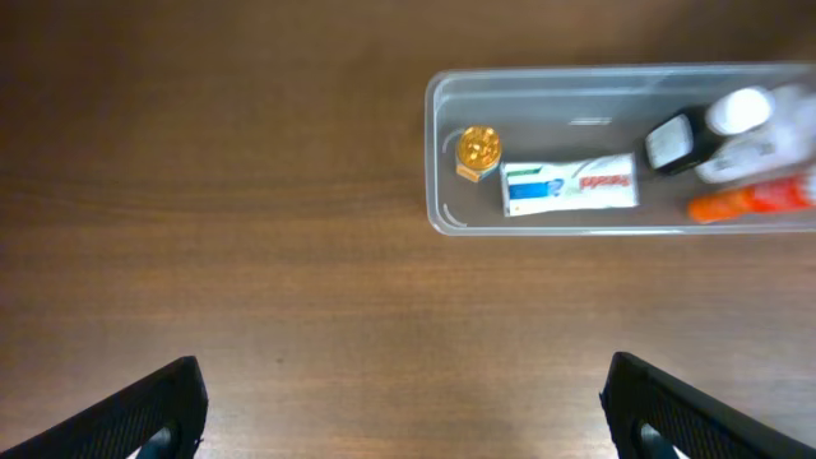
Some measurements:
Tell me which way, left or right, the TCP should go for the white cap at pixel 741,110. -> right
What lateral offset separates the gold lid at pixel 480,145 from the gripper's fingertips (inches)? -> right: 2.5
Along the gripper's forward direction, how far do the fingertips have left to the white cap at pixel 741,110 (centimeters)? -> 24.6
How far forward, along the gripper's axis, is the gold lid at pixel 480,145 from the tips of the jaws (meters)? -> 0.305
